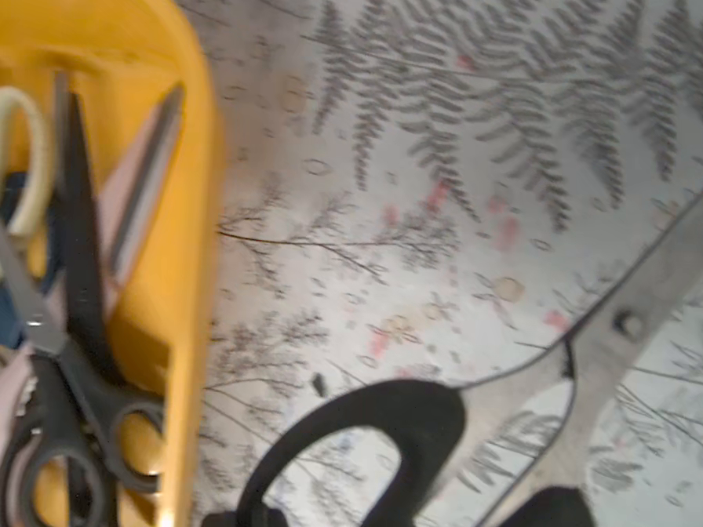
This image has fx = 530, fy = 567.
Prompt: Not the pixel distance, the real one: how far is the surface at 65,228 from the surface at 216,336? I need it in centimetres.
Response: 7.3

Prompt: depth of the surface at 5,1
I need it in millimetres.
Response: 164

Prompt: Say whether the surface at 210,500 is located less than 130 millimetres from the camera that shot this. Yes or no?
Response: no

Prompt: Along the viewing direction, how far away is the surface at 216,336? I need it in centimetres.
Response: 21.3

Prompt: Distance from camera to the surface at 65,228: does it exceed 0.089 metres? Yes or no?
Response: yes

